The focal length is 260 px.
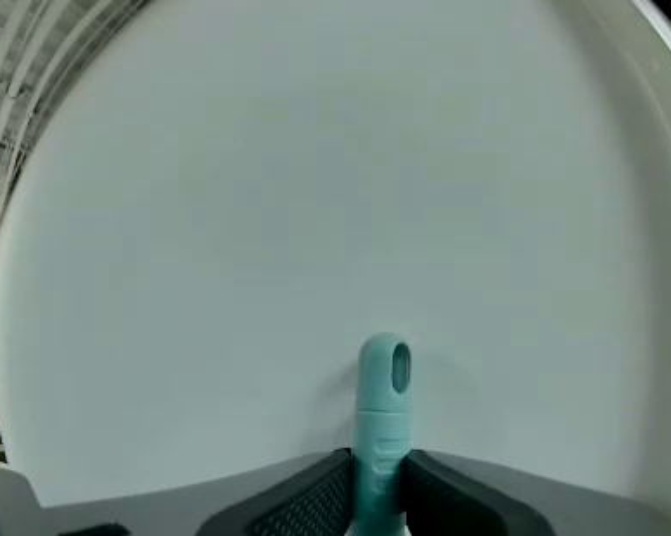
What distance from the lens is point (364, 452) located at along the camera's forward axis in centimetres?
8.5

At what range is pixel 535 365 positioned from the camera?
8.8cm

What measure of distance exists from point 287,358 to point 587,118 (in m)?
0.219

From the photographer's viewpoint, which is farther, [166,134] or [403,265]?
[166,134]

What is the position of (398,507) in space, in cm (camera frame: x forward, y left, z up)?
(7.6, -2.2, -9.5)

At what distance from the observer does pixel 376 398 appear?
0.090m

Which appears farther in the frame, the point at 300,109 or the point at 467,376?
the point at 300,109

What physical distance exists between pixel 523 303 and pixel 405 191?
0.260 feet

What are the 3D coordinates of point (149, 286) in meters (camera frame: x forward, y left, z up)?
(0.196, 0.151, -0.009)

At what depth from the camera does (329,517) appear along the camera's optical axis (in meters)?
0.067

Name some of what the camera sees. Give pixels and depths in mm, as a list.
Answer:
- white wall [336,135]: 156 mm

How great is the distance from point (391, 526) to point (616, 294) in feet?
0.483

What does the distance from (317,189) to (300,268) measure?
0.047 meters

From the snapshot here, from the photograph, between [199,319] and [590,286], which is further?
[199,319]

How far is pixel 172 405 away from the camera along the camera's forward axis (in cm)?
16.1

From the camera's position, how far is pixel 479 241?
0.111 meters

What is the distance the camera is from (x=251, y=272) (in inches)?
6.08

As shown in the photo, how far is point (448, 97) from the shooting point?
0.136 metres
